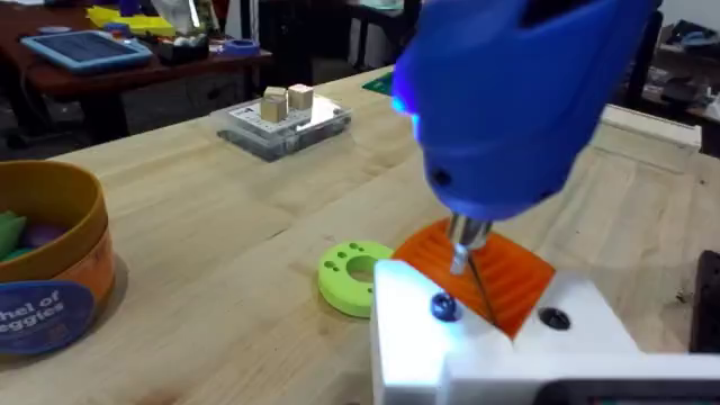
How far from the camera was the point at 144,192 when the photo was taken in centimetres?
51.3

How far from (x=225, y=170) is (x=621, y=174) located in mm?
641

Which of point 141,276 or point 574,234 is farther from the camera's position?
point 574,234

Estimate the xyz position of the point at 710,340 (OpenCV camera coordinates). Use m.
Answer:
(0.327, 0.124, 0.379)

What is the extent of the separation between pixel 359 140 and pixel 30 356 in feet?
1.69

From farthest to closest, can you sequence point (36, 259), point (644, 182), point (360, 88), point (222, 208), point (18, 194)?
point (360, 88) > point (644, 182) > point (222, 208) > point (18, 194) > point (36, 259)

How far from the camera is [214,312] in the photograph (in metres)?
0.38

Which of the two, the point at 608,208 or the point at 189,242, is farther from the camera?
the point at 608,208

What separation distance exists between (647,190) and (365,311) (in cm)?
55.1

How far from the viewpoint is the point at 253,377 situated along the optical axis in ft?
1.07

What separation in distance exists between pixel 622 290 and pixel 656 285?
0.161ft

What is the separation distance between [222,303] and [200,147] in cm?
31.8

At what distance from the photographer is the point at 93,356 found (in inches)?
12.94

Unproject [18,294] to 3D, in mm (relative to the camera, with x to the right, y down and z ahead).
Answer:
(-232, 60, 281)

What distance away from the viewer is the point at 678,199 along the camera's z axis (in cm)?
64.0

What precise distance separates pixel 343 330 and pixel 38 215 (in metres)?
0.32

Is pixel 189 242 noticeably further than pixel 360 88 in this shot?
No

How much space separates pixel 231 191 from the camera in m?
0.53

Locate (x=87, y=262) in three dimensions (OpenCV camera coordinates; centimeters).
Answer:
(-21.1, 4.4, 32.1)

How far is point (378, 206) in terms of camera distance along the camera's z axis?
21.33 inches

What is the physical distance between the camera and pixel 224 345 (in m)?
0.35

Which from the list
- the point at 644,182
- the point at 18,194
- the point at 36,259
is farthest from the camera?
the point at 644,182

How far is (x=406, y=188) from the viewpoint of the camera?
587 mm
